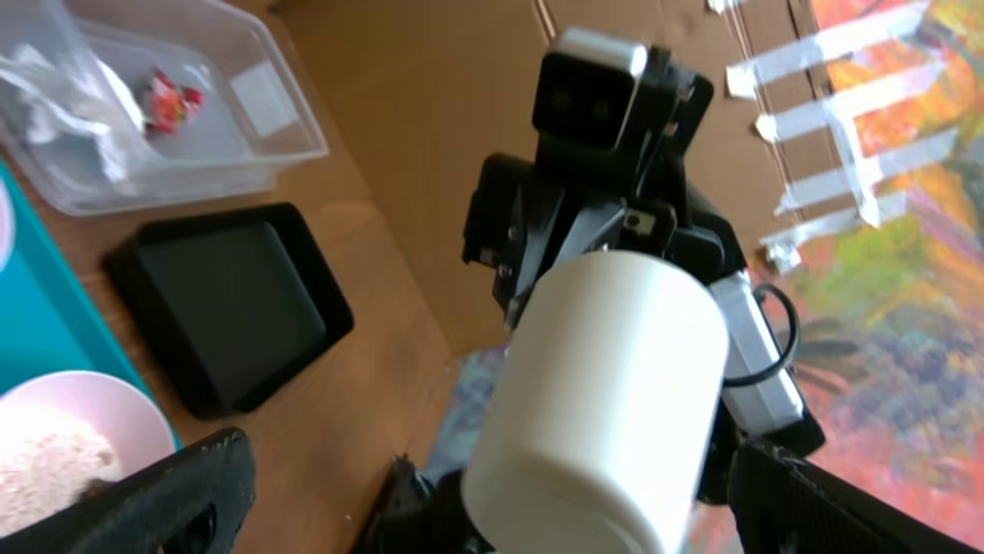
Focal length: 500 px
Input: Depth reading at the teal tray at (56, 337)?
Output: 13.9 inches
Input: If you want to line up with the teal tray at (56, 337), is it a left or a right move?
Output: left
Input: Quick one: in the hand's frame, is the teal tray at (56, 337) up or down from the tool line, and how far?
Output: down: 4.8 inches
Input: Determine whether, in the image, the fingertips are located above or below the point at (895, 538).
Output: above
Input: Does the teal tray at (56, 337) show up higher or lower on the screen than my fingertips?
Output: higher
